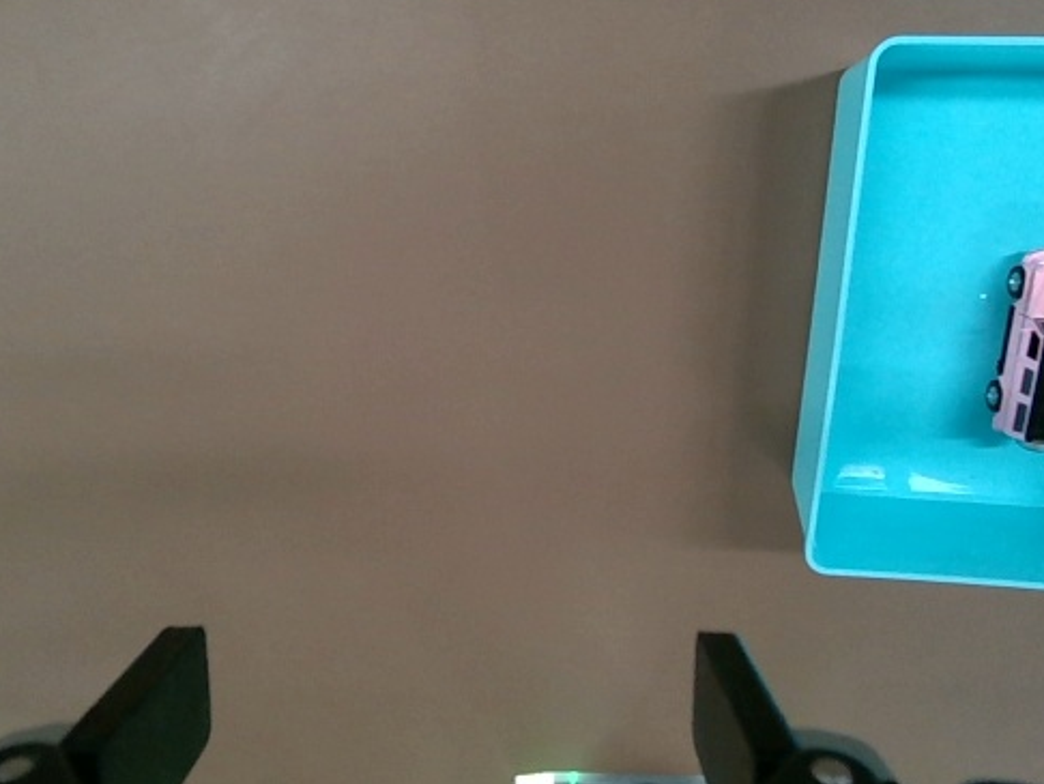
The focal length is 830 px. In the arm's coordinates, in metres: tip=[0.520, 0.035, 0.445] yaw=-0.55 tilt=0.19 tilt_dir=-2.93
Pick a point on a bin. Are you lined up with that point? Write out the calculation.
Bin: at (832, 366)
Spot straight below the gripper: (578, 283)
Gap right in the image ≈ 0.151 m
Gap up in the image ≈ -0.030 m
Image right, in the arm's axes = (cos(yaw), sin(yaw)) = (cos(-0.55), sin(-0.55)) = (0.853, -0.523)
Image up, in the arm's axes = (-sin(yaw), cos(yaw)) = (0.523, 0.853)
Move = gap right · image right + gap up · image up = 0.151 · (0.853, -0.523) + (-0.030) · (0.523, 0.853) = (0.113, -0.105) m
Target = tip + move = (0.520, 0.035) + (0.113, -0.105) = (0.633, -0.070) m
Length of the move = √(0.113² + (-0.105)²) = 0.154 m
Lined up (within 0.02 m)? 0.154 ≥ 0.02, so no
